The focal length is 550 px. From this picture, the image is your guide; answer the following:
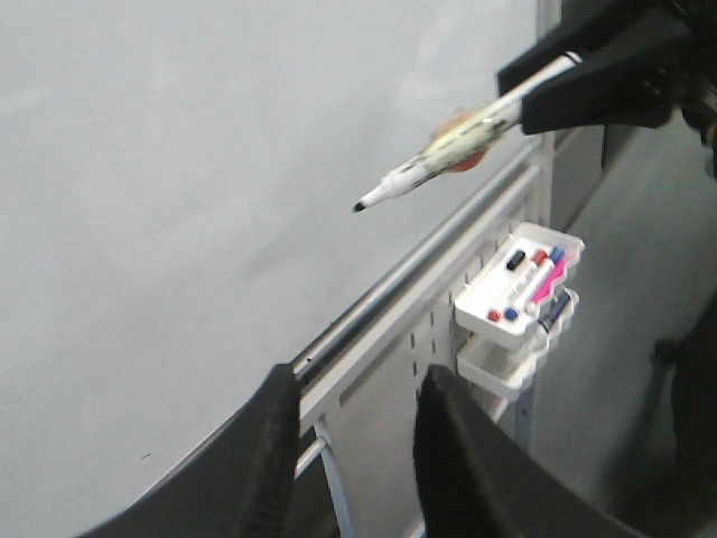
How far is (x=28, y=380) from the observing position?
0.265 metres

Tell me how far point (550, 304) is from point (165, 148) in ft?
1.676

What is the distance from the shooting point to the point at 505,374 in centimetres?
67.0

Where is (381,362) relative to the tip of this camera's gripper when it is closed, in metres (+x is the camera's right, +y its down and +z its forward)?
(0.022, 0.082, 0.431)

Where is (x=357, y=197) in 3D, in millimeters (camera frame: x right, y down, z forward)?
(-1, -39, 434)

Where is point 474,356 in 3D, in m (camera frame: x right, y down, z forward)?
(0.144, 0.138, 0.691)

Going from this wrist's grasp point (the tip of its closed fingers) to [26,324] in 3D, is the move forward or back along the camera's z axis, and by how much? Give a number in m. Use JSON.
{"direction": "forward", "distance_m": 0.141}

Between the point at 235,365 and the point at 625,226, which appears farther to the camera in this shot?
the point at 625,226

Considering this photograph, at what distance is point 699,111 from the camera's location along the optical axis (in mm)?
267

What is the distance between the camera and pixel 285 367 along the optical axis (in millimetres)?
106

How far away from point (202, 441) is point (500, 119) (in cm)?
27.7

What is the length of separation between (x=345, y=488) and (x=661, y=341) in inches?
49.55

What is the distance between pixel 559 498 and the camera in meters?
0.070

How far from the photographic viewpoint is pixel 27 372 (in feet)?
0.866

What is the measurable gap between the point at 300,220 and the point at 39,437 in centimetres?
19.8

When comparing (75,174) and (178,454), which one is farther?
(178,454)

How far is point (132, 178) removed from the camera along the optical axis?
281 mm

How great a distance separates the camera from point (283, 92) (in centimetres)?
34.5

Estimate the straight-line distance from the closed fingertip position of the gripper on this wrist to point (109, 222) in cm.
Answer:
20.8

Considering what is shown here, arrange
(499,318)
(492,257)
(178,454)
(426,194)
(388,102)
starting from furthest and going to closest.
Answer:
(492,257), (499,318), (426,194), (388,102), (178,454)

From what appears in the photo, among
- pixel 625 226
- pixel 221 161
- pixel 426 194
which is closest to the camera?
pixel 221 161

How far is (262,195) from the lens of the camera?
1.159ft

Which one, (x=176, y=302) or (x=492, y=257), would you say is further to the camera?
(x=492, y=257)

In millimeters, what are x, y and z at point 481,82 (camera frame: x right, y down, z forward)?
(120, -162, 546)

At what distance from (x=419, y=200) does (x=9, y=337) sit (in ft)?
1.138

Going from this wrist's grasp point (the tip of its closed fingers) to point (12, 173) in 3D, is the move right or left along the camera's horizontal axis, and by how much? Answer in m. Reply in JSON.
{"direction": "left", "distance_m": 0.147}

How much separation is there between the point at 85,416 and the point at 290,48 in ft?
0.786
